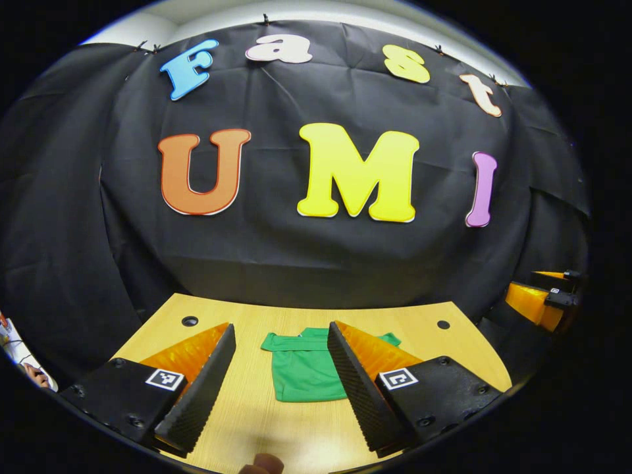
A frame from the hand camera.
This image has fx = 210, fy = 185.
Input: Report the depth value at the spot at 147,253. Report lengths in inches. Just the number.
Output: 19.4
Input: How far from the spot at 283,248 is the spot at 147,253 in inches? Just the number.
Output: 17.3
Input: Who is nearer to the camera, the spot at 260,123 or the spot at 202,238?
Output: spot at 260,123
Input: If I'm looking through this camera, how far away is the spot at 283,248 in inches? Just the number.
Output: 20.7
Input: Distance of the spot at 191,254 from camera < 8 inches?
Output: No
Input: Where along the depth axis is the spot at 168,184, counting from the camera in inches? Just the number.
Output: 17.7
